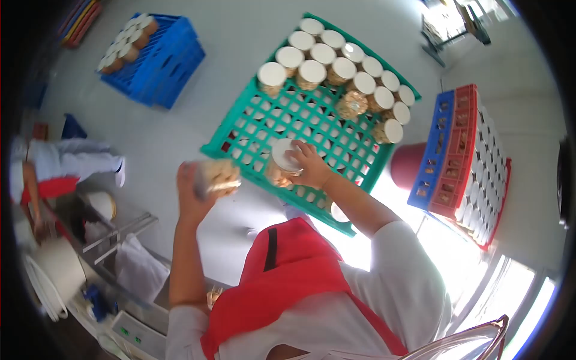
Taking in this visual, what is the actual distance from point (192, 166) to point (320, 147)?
21.09 inches

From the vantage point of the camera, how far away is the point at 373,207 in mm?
390

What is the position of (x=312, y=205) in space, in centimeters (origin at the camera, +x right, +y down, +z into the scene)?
(8.6, 10.0, 75.6)

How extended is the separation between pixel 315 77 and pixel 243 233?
101.3 centimetres

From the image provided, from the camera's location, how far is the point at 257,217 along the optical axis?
3.665ft

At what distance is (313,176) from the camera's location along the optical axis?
44.7cm

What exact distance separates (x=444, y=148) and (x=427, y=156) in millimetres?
101

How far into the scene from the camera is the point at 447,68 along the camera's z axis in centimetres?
128.1

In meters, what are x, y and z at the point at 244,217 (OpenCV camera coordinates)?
(-0.305, 0.227, 1.138)

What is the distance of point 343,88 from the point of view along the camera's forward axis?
71.2 centimetres

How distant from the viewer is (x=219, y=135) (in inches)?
24.72

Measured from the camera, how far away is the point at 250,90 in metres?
0.647

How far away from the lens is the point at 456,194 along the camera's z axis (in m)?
0.466

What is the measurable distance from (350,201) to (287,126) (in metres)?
0.437

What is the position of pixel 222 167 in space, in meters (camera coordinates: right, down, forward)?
(-0.160, -0.032, 0.402)

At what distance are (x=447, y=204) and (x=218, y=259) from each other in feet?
4.769

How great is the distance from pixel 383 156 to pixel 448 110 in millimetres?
461

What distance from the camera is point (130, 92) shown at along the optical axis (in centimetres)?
58.4
